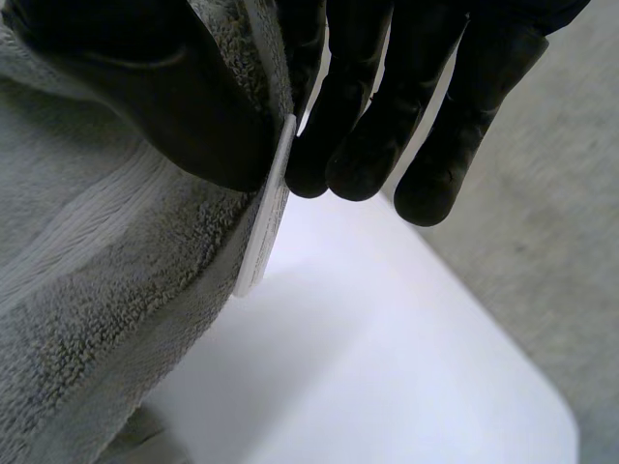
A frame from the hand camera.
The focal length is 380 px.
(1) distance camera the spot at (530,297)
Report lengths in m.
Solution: 0.564 meters
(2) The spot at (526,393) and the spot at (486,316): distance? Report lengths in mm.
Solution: 120 millimeters
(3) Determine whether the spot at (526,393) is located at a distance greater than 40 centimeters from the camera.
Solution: Yes
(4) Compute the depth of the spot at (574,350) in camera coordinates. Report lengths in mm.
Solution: 544 millimeters
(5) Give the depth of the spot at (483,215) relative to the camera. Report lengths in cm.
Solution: 57.9 centimeters
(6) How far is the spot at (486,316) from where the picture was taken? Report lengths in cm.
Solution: 59.4 centimeters
